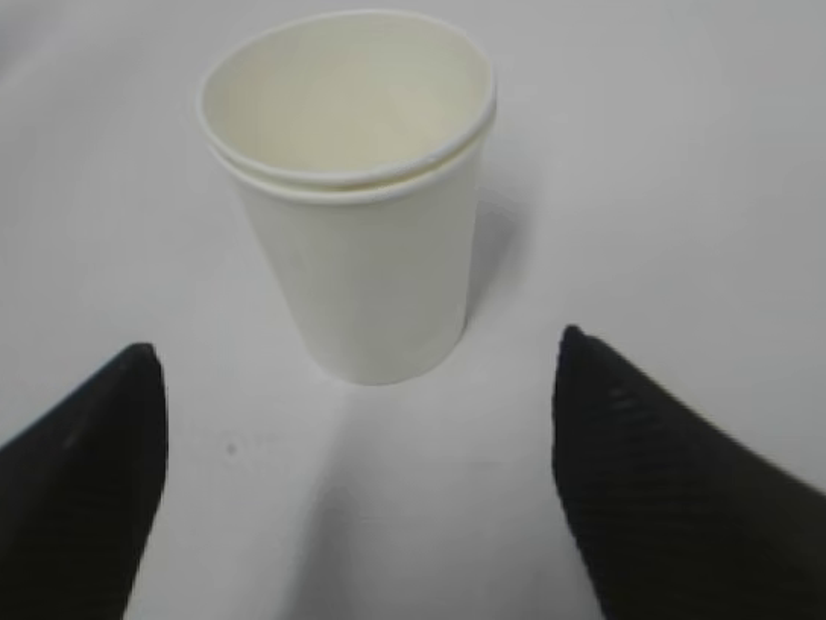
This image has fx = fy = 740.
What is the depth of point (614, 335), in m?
0.229
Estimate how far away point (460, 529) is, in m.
0.191
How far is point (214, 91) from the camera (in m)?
0.186
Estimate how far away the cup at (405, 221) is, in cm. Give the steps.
Real size ≈ 10.2 cm
Edges: (308, 19), (460, 333)
Apparent size = √((460 − 308)² + (333 − 19)²) = 349 px
Distance from the camera = focal length × real size ÷ apparent size = 740 × 10.2 ÷ 349 = 21.6 cm
